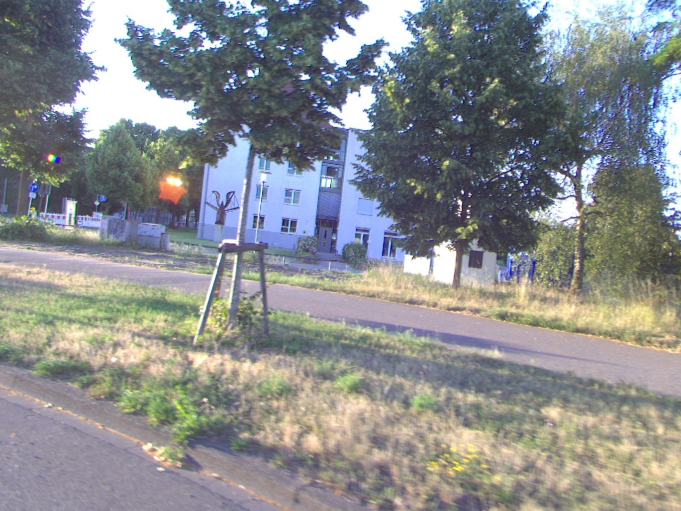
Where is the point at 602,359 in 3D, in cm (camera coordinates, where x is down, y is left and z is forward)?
(164, -427, 759)

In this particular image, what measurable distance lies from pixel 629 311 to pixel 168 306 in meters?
10.2

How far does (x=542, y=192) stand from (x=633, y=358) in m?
5.69

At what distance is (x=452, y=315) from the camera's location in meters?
11.2

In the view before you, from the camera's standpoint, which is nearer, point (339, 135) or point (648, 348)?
point (339, 135)

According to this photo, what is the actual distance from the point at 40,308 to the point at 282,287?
660 centimetres

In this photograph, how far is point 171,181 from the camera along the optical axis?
255 feet

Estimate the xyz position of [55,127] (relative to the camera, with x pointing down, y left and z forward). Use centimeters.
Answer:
(-499, 1144, 2131)

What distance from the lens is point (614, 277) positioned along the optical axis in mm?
16572

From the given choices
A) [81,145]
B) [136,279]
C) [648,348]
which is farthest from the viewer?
[81,145]

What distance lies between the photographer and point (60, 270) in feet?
42.0

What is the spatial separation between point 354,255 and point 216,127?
1263 inches

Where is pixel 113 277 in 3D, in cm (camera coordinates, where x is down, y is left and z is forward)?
(51, 536, 1238)

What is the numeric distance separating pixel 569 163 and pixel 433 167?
12.1ft

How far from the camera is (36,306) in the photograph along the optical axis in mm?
7587

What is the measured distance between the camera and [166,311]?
8089 mm

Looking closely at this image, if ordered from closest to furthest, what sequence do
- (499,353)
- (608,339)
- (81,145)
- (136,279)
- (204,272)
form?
(499,353)
(608,339)
(136,279)
(204,272)
(81,145)

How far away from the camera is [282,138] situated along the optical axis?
5.80m

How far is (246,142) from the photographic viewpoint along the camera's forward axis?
5.88m

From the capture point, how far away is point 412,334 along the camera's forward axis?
853cm

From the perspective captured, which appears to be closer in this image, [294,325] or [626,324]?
[294,325]

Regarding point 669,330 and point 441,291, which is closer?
point 669,330

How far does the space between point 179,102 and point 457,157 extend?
830 centimetres
